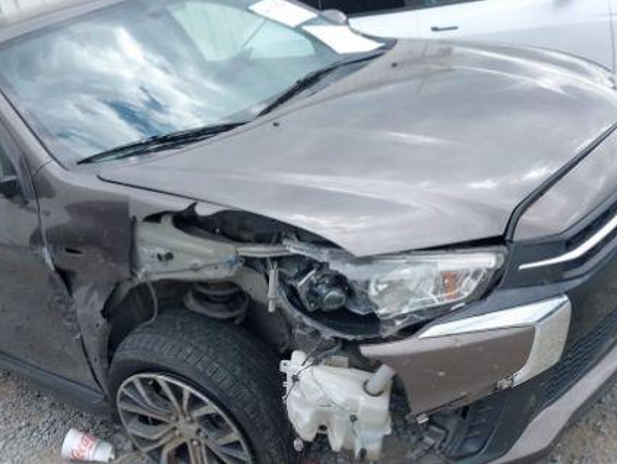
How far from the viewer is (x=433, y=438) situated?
241 cm

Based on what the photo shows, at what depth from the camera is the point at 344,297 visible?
2.33 metres

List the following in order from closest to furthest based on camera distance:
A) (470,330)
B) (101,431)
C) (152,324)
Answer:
(470,330) < (152,324) < (101,431)

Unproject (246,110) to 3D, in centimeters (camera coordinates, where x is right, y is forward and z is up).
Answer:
(-24, 313, 47)

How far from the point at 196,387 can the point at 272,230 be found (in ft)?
2.14

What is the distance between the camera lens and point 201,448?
2.87 metres

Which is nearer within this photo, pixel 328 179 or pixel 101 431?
pixel 328 179

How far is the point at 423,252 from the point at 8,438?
7.79ft

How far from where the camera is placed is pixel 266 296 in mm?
2577

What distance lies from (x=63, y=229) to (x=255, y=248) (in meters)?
0.78

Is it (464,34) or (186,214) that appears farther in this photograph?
(464,34)

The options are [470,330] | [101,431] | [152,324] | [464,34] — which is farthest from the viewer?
[464,34]

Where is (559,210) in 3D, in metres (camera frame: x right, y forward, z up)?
(0.70, 2.31, 0.06)

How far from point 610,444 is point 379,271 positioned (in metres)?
1.18

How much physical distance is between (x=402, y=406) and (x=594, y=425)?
2.80 feet

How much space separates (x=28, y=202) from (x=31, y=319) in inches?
20.8

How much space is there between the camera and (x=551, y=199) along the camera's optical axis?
2.34 meters

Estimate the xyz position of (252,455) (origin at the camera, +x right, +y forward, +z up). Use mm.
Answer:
(-190, 2724, -754)

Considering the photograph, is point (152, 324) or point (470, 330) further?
point (152, 324)

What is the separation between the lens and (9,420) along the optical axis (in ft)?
12.5

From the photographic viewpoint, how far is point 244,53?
139 inches

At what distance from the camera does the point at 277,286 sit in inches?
95.8

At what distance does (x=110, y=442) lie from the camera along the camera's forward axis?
342 centimetres
